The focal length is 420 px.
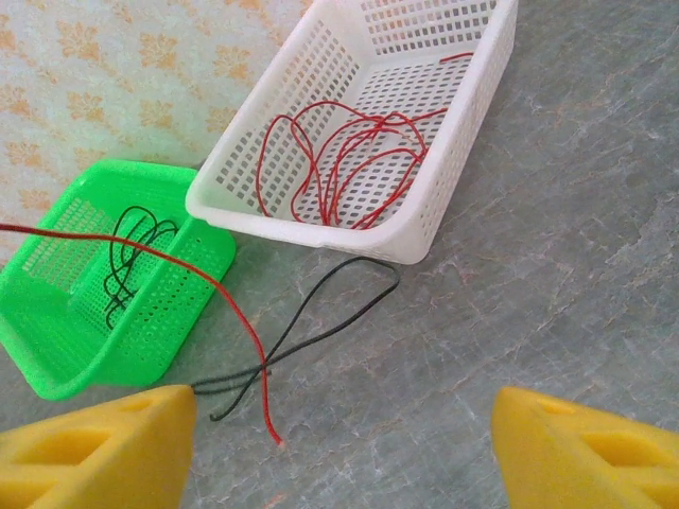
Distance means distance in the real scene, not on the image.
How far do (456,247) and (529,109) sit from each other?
0.522 ft

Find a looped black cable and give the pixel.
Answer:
(336,330)

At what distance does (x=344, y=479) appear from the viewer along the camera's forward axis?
304mm

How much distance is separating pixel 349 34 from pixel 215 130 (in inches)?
9.97

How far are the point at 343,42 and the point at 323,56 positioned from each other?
0.039 meters

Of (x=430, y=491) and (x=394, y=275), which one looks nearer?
(x=430, y=491)

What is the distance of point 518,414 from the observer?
0.081 m

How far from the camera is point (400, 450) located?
0.971ft

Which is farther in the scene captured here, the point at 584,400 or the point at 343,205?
the point at 343,205

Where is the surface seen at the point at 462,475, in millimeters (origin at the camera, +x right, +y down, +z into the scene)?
(77, 147, 269)

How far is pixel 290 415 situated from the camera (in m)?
0.355

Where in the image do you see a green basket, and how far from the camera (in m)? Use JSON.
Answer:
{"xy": [159, 340], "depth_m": 0.430}

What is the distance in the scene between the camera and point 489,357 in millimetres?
297

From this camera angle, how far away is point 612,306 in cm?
27.5

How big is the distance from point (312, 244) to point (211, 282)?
8.28 inches

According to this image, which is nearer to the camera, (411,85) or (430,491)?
(430,491)

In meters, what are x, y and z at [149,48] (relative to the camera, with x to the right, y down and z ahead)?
(-0.255, -0.266, 0.538)

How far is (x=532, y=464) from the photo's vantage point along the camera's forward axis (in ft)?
0.248

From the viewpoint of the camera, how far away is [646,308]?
26.5 centimetres
